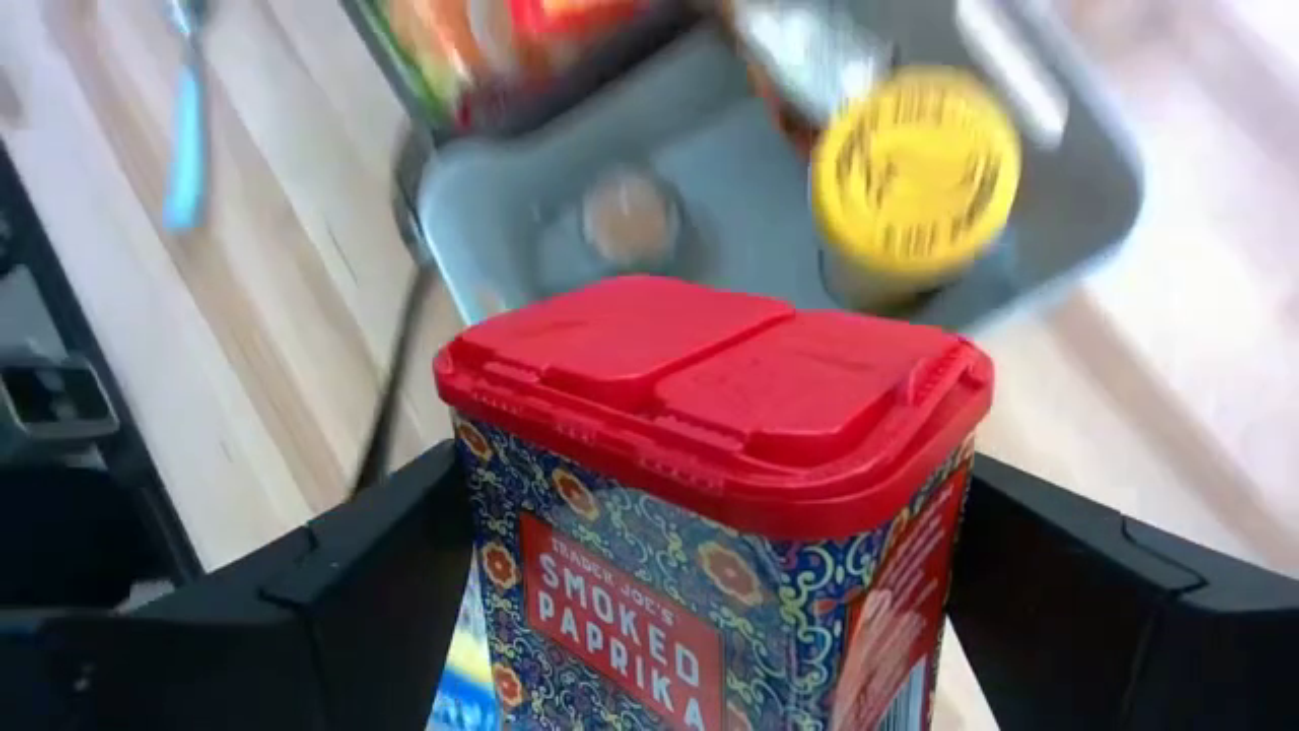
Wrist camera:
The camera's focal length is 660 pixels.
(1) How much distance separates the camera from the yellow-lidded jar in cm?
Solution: about 16.1 cm
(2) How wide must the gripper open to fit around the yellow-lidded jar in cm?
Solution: about 5.1 cm
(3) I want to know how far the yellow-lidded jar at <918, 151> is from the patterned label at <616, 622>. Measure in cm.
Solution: about 13.5 cm
